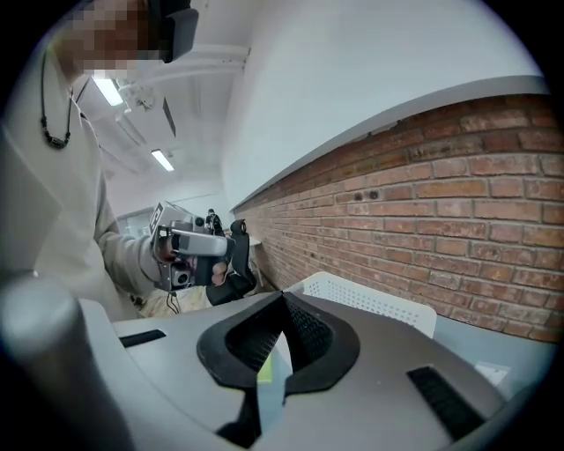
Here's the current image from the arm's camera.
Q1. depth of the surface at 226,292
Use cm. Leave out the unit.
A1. 125.1

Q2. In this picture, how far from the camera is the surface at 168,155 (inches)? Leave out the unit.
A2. 86.7

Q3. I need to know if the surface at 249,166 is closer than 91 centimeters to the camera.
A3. No.

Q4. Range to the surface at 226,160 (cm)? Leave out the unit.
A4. 238.6

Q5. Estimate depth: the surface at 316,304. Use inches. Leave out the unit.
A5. 3.2

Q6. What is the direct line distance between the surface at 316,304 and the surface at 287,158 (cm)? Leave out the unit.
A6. 70.5

